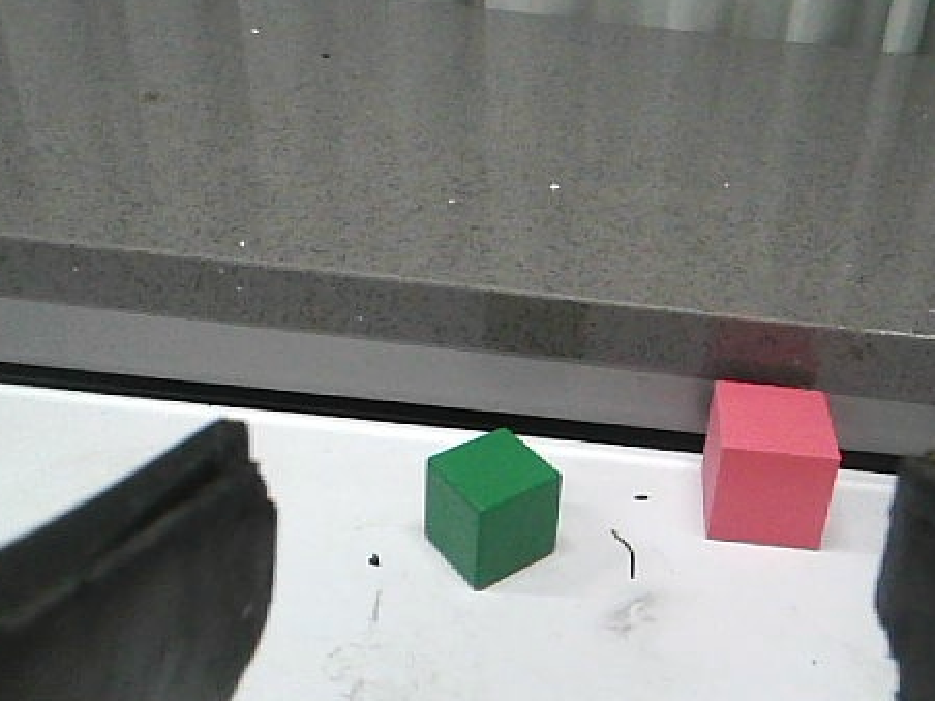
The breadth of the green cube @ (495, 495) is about 0.075 meters.
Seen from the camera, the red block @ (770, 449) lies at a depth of 0.506 meters.
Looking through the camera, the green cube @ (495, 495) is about 0.474 meters away.
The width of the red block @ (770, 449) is 0.069 meters.
